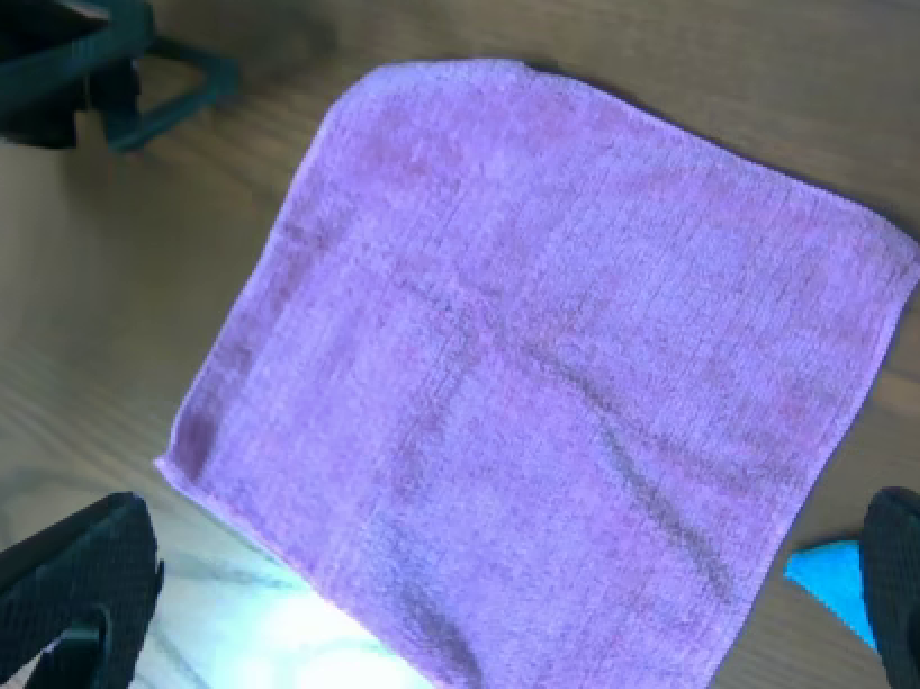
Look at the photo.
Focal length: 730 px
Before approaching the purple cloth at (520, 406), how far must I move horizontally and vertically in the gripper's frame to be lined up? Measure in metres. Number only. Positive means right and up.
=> 0.010, -0.136
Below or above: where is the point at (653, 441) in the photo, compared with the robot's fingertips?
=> above
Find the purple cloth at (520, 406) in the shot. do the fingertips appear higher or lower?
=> lower
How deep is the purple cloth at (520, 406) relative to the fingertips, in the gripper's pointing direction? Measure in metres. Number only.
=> 0.232
